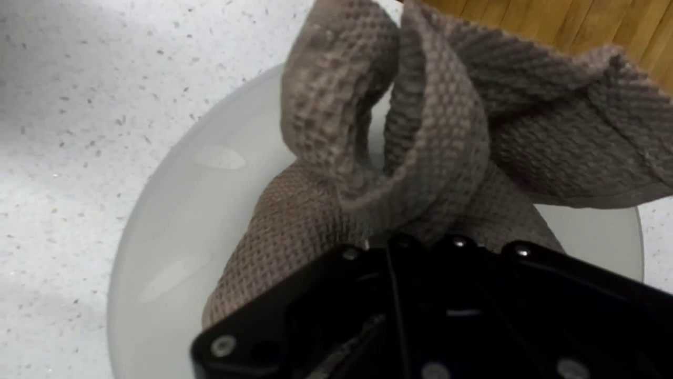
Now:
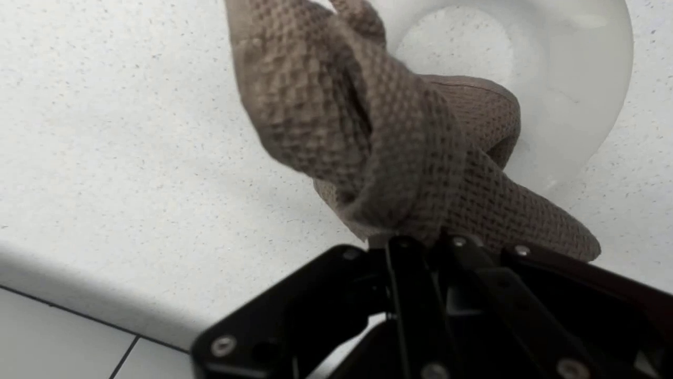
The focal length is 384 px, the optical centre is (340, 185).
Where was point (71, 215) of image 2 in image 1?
out of view
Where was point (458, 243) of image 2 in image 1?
on the gripper
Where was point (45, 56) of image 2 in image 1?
out of view
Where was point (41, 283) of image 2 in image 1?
out of view
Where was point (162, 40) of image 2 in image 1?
out of view
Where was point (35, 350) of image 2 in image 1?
out of view
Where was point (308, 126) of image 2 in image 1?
moved
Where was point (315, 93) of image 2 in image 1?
moved
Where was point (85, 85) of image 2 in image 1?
out of view
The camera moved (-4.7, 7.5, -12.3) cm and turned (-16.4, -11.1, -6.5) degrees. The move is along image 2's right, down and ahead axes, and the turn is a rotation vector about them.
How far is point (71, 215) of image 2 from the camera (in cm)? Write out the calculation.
Same point in image 1: out of view, so can't triangulate
Estimated depth ≈ 44.9 cm
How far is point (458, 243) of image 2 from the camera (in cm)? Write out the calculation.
Same point in image 1: it moves with the camera, so can't triangulate
Estimated depth ≈ 12.7 cm
